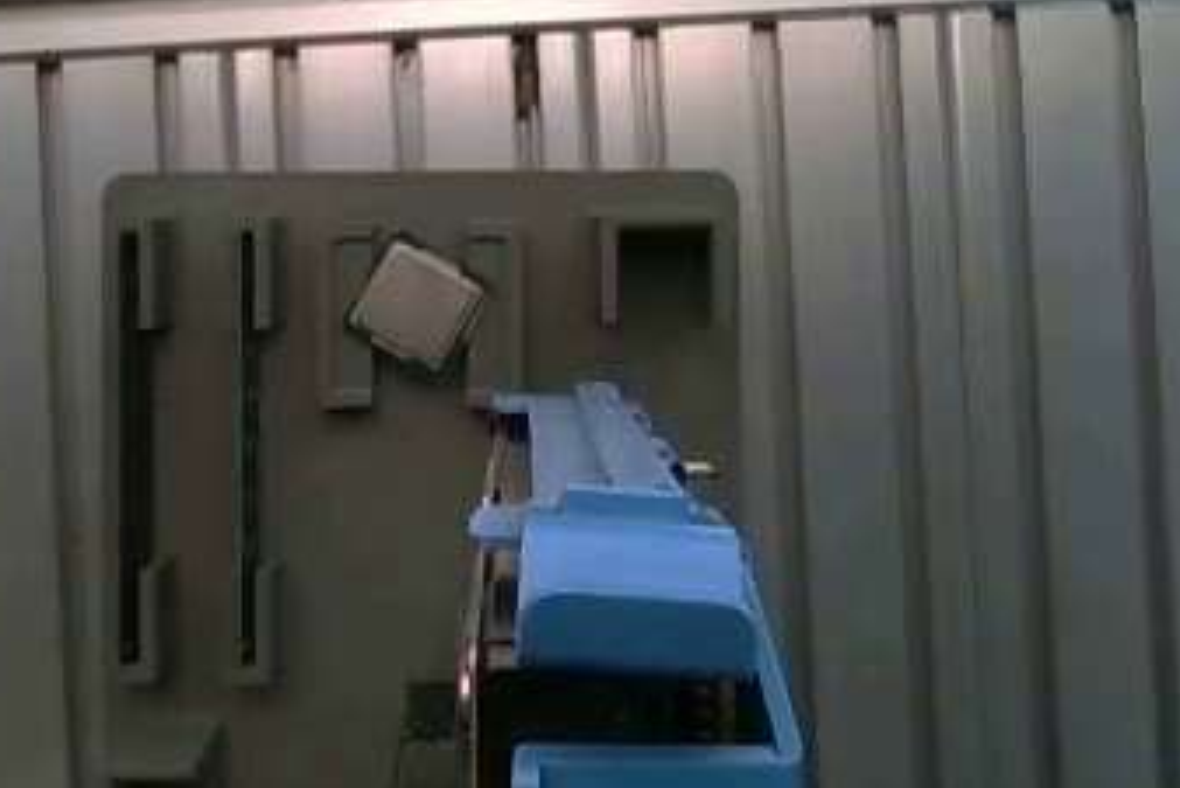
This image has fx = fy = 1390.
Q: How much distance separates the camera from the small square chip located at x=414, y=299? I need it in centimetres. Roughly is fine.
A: 44 cm
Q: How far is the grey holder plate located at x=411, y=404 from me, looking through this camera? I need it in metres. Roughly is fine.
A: 0.45 m
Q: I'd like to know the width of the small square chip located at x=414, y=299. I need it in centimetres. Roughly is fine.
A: 4 cm
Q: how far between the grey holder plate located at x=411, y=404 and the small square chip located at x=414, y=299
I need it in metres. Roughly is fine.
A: 0.04 m
